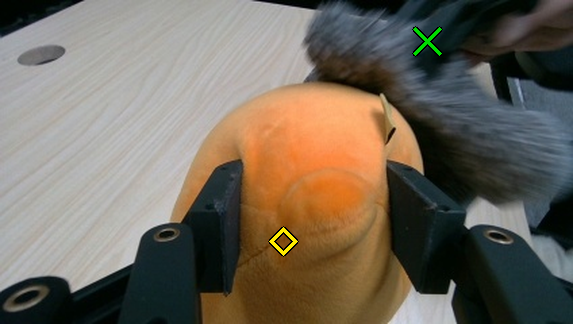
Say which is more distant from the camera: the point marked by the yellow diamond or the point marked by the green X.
The point marked by the green X.
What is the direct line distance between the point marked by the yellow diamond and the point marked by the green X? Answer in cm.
About 11.2 cm.
